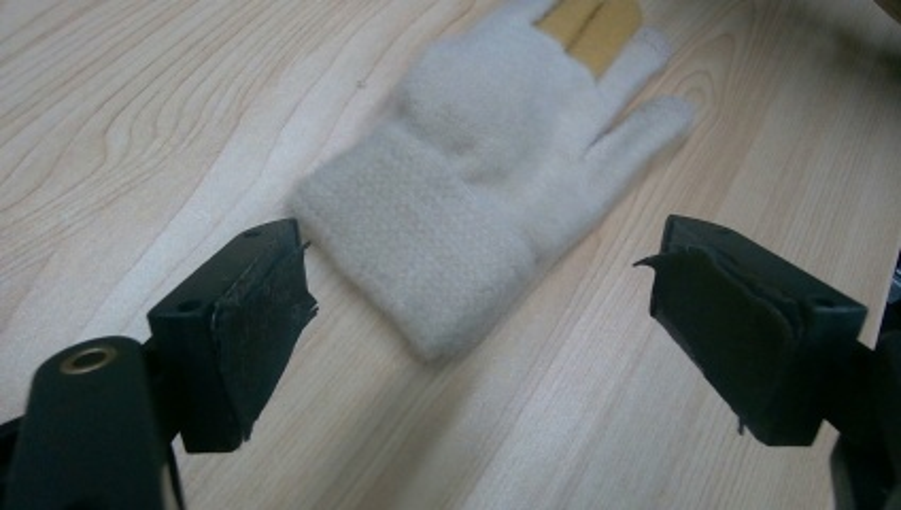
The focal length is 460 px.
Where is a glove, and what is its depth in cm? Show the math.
Position in the image: (455, 202)
Endpoints: (412, 68), (581, 236)
Apparent size = sqrt((581 - 412)**2 + (236 - 68)**2) = 238 px
Physical size ~ 9.1 cm
Distance from the camera = focal length * physical size / apparent size = 460 * 9.1 / 238 = 17.6 cm
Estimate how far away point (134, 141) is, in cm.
16.3
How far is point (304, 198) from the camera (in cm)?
15.8
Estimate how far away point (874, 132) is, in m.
0.24
